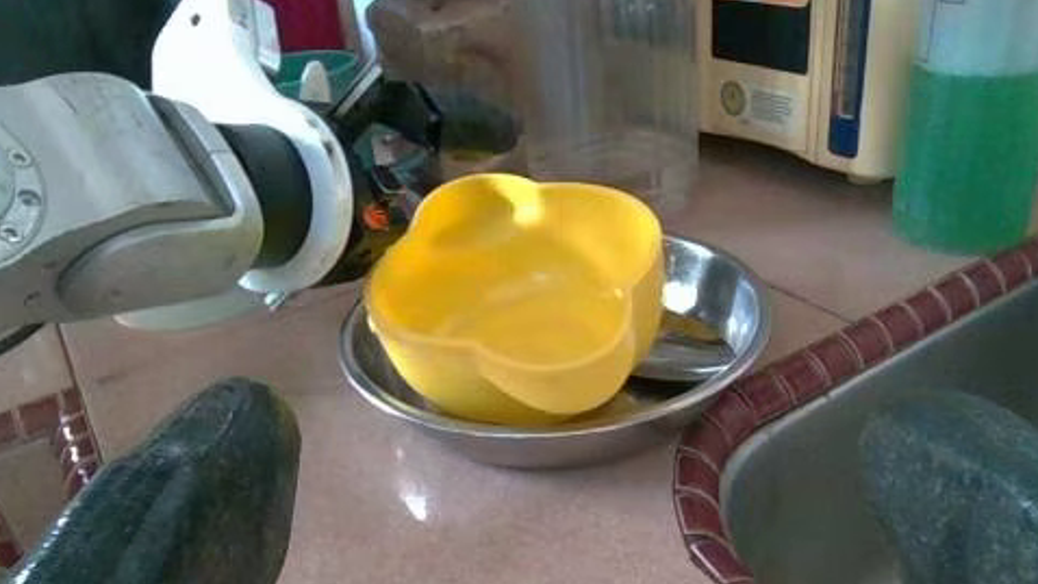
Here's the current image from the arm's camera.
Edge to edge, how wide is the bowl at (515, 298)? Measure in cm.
roughly 10.5 centimeters
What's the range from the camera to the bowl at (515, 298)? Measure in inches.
13.9 inches or so.
